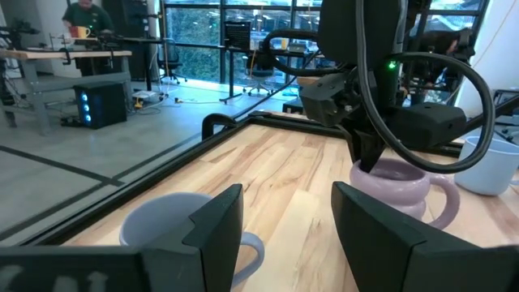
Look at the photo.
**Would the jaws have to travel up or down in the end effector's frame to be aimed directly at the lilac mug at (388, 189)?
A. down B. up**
A. down

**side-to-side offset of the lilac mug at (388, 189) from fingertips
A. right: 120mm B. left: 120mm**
A. right: 120mm

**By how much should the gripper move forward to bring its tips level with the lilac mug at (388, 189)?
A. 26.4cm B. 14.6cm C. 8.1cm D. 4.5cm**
B. 14.6cm

